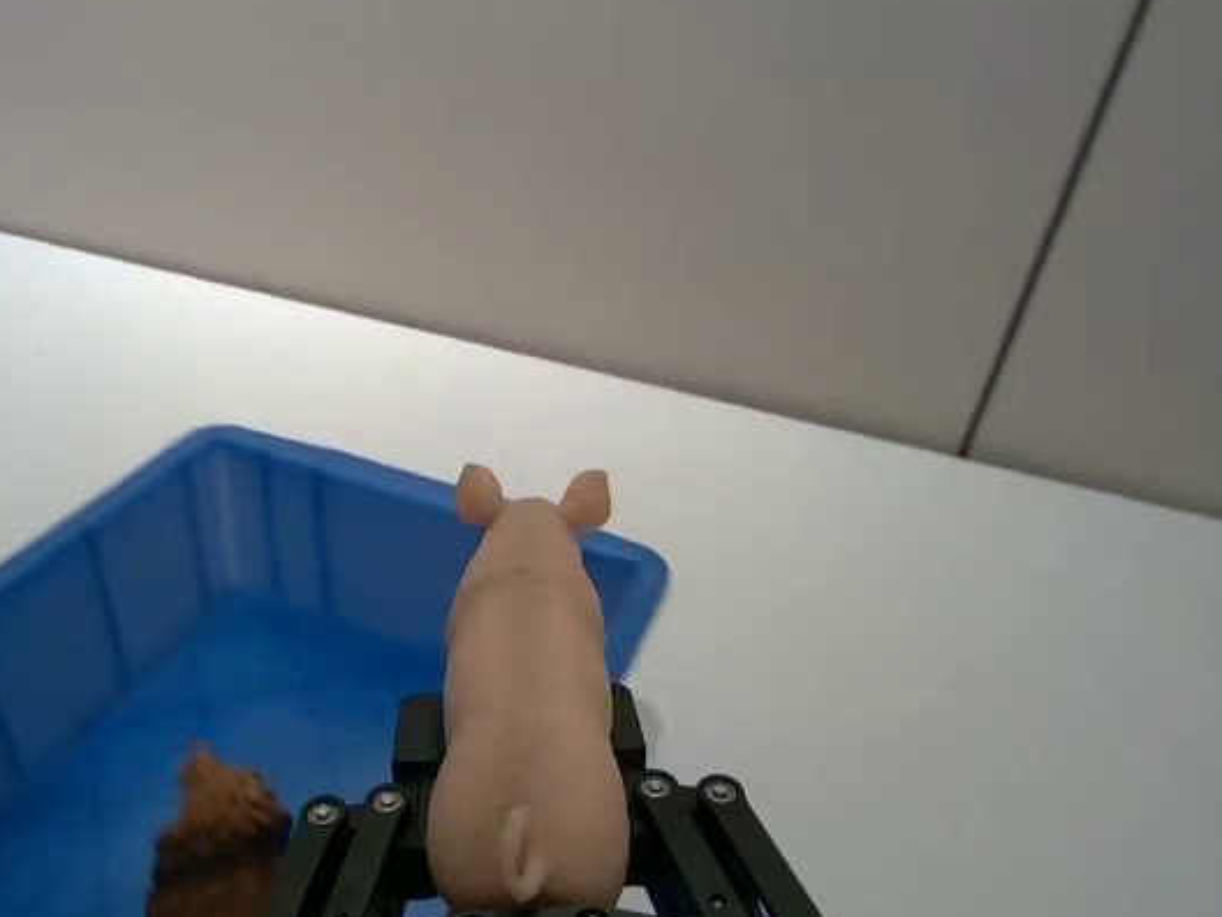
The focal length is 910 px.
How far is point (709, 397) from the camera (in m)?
0.543
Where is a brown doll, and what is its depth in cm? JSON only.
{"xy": [526, 827], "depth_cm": 11.9}
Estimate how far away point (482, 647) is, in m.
0.145
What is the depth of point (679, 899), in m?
0.123
